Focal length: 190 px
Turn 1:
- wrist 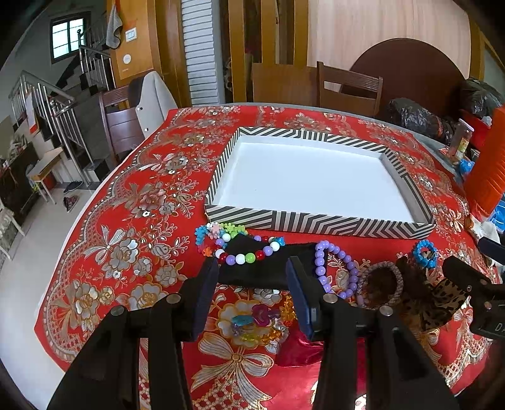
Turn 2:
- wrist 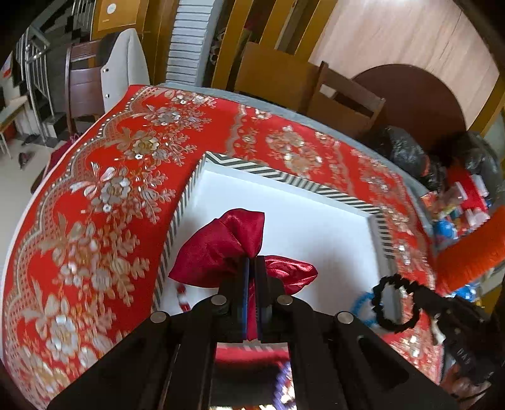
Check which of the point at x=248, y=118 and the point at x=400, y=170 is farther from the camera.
the point at x=400, y=170
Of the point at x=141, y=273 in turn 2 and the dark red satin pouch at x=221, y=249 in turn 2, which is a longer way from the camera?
the point at x=141, y=273 in turn 2
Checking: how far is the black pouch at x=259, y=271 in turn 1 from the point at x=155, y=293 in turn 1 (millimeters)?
119 mm
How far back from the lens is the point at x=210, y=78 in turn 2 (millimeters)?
937 mm
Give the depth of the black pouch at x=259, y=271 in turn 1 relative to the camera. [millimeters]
177 mm
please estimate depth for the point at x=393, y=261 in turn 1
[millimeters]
200 mm
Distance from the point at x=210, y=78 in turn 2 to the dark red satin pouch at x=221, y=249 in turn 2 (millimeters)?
1181 mm
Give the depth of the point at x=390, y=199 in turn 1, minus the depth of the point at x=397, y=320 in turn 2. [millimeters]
70 mm
